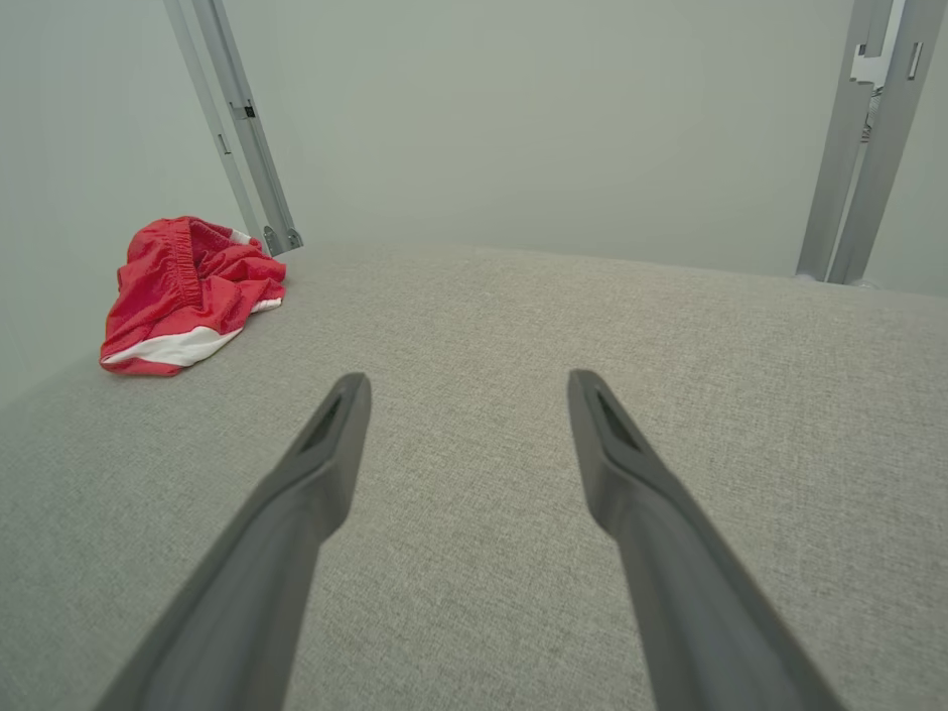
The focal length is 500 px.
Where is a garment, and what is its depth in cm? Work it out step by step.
Pixel: (184, 291)
Endpoints: (118, 286), (249, 317)
Size in pixels = √((249 - 118)² + (317 - 286)²) = 135 px
Real size ≈ 11.9 cm
Depth = focal length · real size / size in pixels = 500 · 11.9 / 135 = 44.1 cm
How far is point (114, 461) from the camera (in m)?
0.321
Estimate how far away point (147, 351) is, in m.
0.396
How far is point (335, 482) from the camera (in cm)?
8.4
